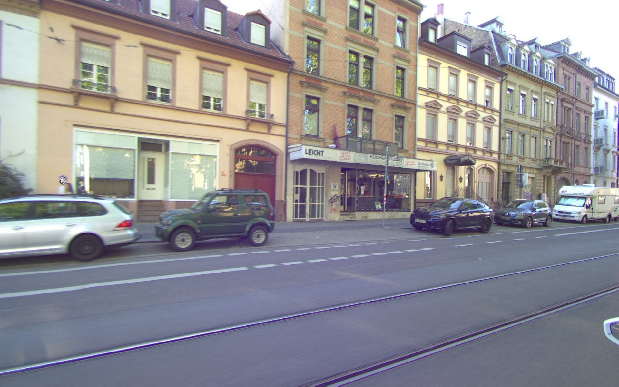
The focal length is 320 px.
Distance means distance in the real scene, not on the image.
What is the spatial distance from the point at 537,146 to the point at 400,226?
25757 mm

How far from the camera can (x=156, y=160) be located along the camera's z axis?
1502cm

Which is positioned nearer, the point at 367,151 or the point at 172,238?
the point at 172,238

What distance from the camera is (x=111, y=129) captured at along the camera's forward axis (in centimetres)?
1314

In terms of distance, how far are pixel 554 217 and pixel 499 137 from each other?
805cm

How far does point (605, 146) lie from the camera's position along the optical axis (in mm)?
42216

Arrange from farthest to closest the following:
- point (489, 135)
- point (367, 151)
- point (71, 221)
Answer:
point (489, 135)
point (367, 151)
point (71, 221)

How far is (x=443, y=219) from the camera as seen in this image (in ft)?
48.1

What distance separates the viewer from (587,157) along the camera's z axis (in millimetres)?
39786

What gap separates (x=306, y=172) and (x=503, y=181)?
21.6 m

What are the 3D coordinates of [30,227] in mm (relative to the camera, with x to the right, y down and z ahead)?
(-6129, 661, 6923)

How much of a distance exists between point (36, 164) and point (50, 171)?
1.45 feet

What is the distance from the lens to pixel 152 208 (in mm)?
14399

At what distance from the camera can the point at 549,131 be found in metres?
33.8

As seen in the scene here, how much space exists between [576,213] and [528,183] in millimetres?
9286

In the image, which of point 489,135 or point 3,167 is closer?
point 3,167

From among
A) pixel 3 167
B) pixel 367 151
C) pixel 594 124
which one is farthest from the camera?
pixel 594 124

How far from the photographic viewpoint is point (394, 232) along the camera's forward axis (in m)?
14.0

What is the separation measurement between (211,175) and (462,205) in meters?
12.2

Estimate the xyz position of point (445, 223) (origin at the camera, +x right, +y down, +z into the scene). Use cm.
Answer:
(619, 124, 1468)

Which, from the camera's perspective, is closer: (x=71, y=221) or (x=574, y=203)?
(x=71, y=221)

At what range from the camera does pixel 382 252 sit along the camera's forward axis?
872 cm

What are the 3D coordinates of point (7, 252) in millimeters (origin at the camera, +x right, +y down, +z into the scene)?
(-6511, 1152, 6793)
